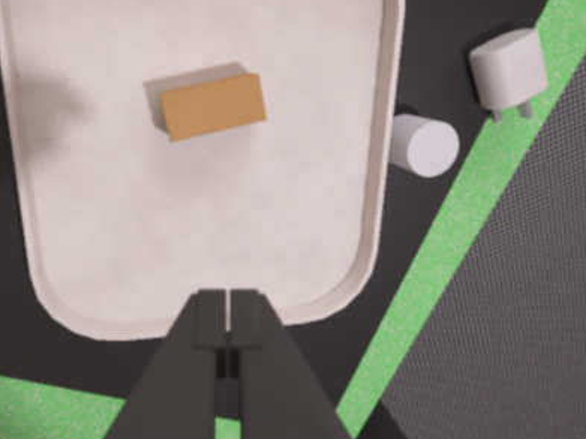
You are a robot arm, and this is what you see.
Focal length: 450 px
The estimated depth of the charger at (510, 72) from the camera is 340 mm.
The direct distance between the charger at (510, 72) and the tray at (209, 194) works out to 233 mm.
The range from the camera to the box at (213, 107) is 281 mm.
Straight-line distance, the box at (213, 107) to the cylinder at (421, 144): 148 mm.
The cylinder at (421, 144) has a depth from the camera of 328 mm.
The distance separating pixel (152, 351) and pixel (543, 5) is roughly 412 mm.
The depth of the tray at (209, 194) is 333 mm.
